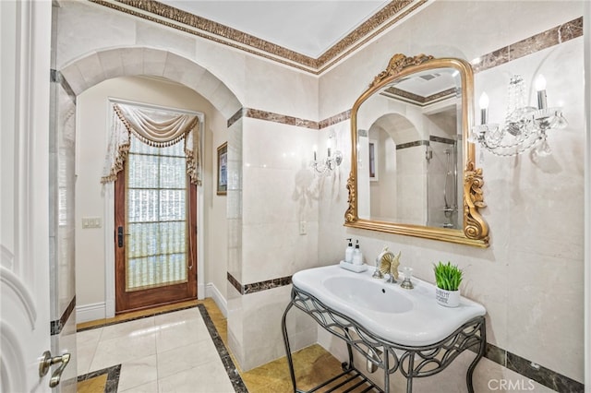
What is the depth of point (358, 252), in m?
1.803
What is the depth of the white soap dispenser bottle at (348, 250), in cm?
186.0
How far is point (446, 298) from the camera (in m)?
1.181
